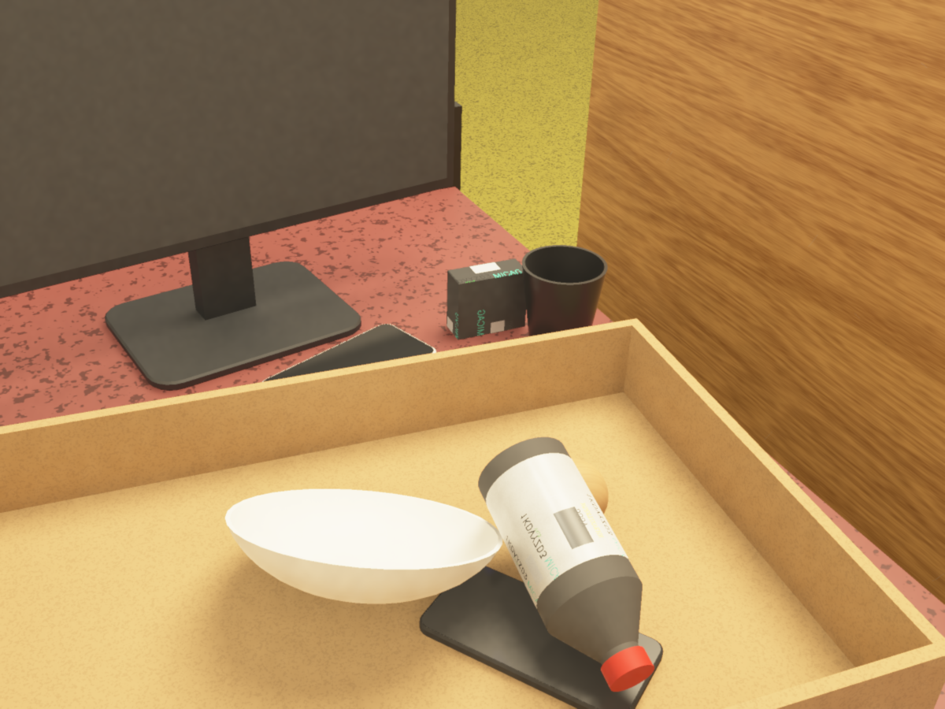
How far away from the viewer does the bowl located at (362, 542) sit in cm?

75.2 cm

Is the spot at pixel (726, 672) farther from the camera than the box located at (485, 298)? True or false?

False

How far off is the phone located at (523, 643) from whoever took this picture in cm?

66.7 cm

Quick one: depth of the monitor located at (213, 156) in cm?

92.0 cm

Depth reading at the spot at pixel (171, 102) in cm?

87.5 cm

Find out if the spot at pixel (925, 678) is farther than 40 cm from the camera
True or false?

True

how far is it the box located at (485, 298) to the monitor located at (213, 156)
(in cm)

28.9 cm

